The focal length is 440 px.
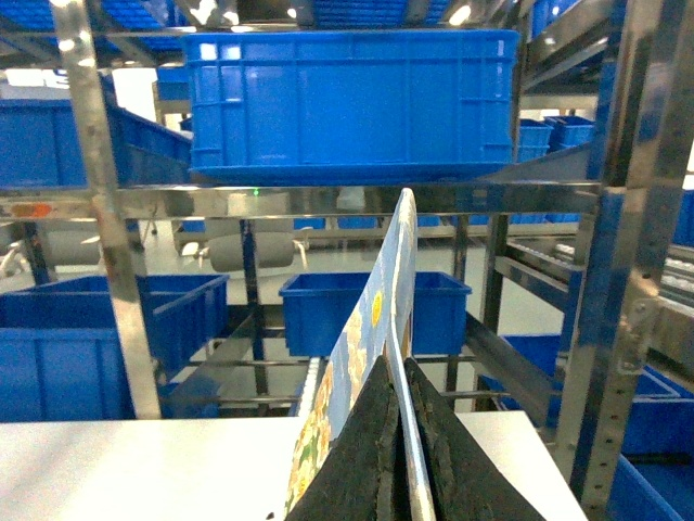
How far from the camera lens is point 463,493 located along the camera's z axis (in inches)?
2.46

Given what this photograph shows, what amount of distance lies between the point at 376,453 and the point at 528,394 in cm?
87.7

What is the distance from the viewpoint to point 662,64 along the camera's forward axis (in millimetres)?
527

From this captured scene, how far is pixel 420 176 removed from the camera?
0.564 m

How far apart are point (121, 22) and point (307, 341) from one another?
824 millimetres

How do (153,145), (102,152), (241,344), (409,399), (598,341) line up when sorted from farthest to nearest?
1. (241,344)
2. (153,145)
3. (598,341)
4. (102,152)
5. (409,399)

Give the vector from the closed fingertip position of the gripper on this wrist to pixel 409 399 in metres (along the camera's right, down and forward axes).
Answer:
(0.001, 0.002, -0.021)

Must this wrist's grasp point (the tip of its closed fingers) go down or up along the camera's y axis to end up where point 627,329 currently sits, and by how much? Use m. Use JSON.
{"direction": "down", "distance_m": 0.071}

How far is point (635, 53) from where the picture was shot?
50.7 cm

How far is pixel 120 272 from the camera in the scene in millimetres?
572

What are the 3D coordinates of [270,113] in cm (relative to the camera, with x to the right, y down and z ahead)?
(-10.3, -18.9, 52.9)

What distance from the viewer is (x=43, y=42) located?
100.7 cm

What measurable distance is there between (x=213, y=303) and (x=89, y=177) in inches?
27.71

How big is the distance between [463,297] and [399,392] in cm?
100.3

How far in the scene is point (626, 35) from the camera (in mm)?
502

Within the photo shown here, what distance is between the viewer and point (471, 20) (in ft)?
3.077

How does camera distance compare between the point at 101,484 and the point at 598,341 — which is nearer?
the point at 101,484

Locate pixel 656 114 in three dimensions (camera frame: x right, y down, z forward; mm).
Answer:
(383, -195, 547)

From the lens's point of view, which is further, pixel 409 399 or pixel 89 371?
pixel 89 371

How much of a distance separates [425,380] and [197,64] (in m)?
0.550

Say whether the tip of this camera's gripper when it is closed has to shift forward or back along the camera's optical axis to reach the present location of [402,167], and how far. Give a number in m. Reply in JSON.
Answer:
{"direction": "forward", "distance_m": 0.435}

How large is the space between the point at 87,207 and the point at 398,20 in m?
0.726

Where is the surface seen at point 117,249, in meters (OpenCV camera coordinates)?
(-0.309, -0.024, 0.562)

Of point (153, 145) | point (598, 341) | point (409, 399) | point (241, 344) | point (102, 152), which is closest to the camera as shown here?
point (409, 399)

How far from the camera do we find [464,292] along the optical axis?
3.390 feet

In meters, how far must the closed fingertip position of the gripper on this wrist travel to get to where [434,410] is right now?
0.024

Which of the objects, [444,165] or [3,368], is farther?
[3,368]
